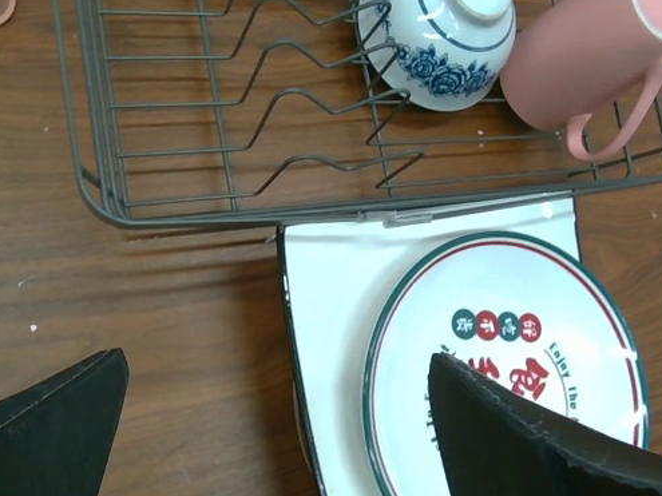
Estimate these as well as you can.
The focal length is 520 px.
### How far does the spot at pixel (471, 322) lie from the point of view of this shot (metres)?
0.317 m

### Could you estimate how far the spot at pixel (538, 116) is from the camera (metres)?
0.406 m

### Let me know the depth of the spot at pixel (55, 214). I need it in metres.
0.297 m

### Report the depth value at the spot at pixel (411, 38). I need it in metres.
0.348 m

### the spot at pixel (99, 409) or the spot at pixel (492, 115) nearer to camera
the spot at pixel (99, 409)

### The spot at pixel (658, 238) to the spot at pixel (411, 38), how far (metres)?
0.309 m

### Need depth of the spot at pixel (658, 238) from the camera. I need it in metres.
0.485 m

